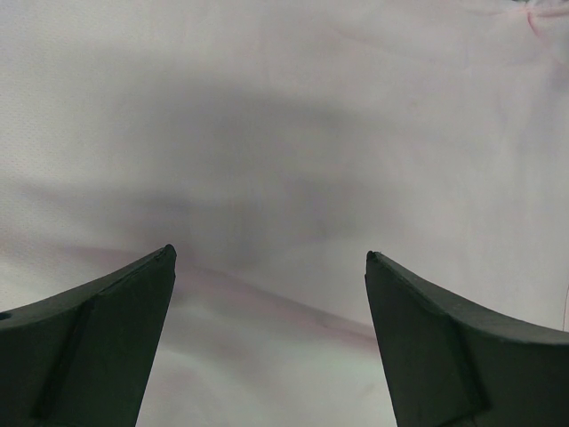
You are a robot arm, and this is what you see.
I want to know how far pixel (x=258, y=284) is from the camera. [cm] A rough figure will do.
I'd estimate 20 centimetres.

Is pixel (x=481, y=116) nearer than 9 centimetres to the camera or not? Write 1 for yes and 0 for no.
0

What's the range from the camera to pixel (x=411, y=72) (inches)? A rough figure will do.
It's roughly 8 inches from the lens.

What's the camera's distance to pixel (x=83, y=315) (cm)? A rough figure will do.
The depth is 8 centimetres.

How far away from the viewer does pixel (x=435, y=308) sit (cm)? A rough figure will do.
About 8 centimetres from the camera.

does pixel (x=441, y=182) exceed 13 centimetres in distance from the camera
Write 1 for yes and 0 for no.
1

